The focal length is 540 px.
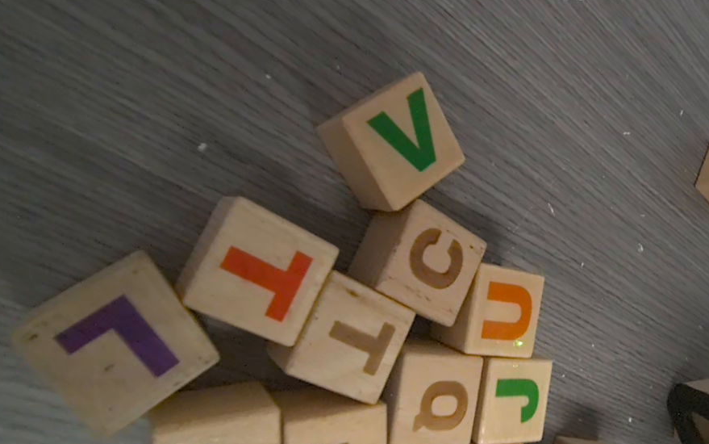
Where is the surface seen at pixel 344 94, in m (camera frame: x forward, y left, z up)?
(0.193, 0.001, 0.039)

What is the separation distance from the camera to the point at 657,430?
0.25m

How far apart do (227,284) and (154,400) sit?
3.0 cm

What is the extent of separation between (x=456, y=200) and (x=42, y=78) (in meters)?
0.12

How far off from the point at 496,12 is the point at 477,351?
124mm

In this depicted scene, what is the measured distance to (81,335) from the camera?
0.14 metres

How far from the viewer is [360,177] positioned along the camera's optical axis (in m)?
0.18

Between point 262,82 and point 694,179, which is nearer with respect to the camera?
point 262,82

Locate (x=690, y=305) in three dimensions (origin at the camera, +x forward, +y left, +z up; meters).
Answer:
(0.259, -0.183, -0.041)

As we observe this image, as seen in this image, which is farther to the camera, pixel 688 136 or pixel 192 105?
pixel 688 136

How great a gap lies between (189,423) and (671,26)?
10.30 inches

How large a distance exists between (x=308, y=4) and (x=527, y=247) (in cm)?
11.5

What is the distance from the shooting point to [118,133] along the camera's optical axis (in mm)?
172

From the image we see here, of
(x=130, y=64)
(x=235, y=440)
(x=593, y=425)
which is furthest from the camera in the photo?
(x=593, y=425)

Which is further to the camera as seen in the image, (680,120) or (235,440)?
(680,120)

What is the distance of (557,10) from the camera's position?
223 mm

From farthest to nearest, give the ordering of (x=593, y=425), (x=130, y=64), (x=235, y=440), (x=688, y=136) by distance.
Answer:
(x=688, y=136)
(x=593, y=425)
(x=130, y=64)
(x=235, y=440)

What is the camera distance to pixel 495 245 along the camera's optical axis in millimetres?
213

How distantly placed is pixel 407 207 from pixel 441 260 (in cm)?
1.9

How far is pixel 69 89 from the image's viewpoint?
6.65 inches

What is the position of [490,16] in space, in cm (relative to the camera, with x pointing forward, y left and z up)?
(21.2, -5.3, 7.4)

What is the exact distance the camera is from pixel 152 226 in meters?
0.17

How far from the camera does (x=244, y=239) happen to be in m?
0.15
